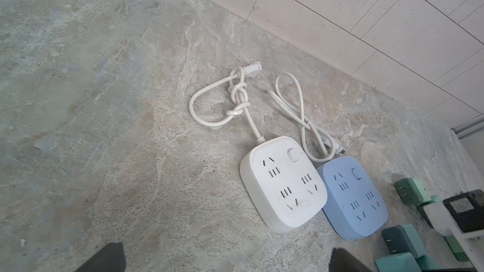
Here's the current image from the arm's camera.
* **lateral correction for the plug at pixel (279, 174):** right
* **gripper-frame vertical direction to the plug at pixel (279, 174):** down
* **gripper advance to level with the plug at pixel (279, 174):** 0.153 metres
